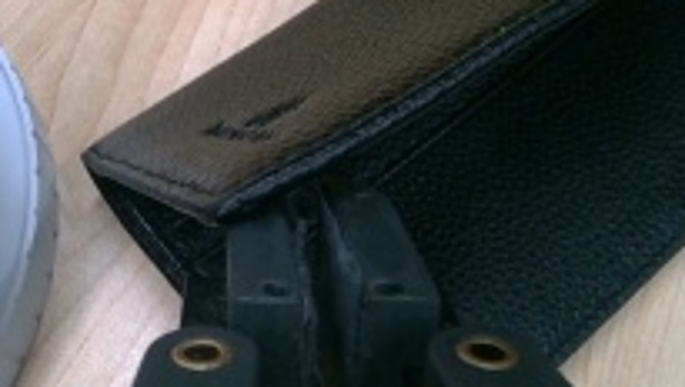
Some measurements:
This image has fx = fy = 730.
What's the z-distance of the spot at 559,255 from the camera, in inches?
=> ~6.8 inches
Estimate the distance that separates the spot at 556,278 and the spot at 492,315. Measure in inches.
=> ~0.7 inches
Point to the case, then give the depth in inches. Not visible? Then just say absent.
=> 522,11, 4.1 inches
